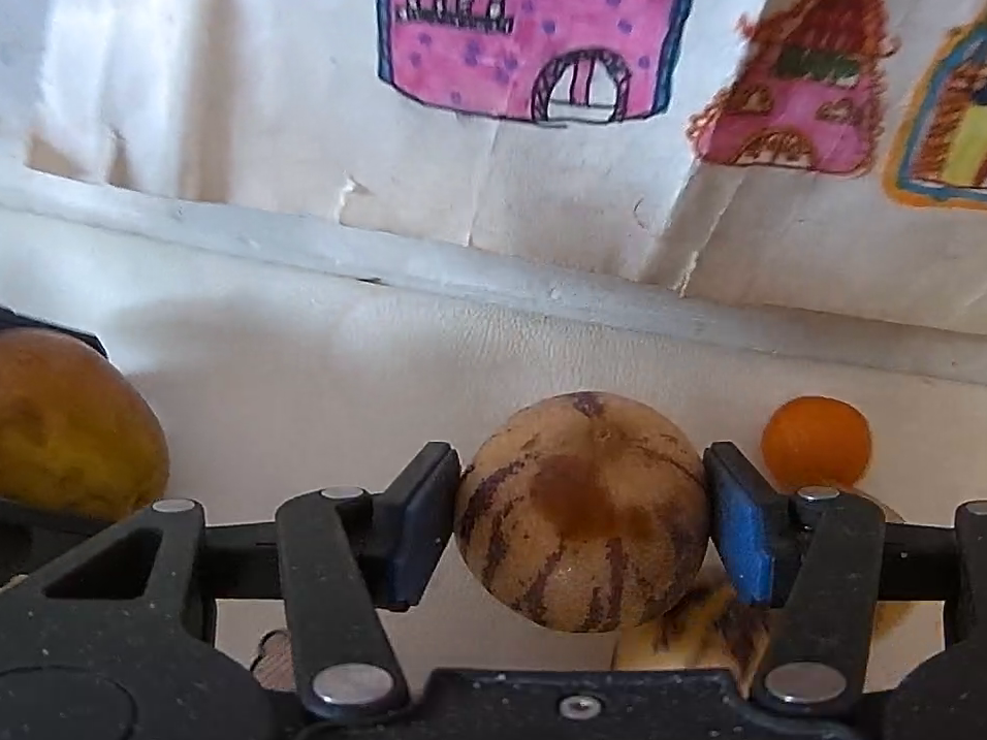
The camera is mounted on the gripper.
Input: In the frame, is the yellow fruit at (46, 428) to the right or to the left of the round brown-striped fruit at (585, 503)? Return JSON.
Output: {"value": "left"}
Input: Is the round brown-striped fruit at (585, 503) narrow enough for a parallel gripper with a 60 mm stroke? Return JSON.
Output: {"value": true}
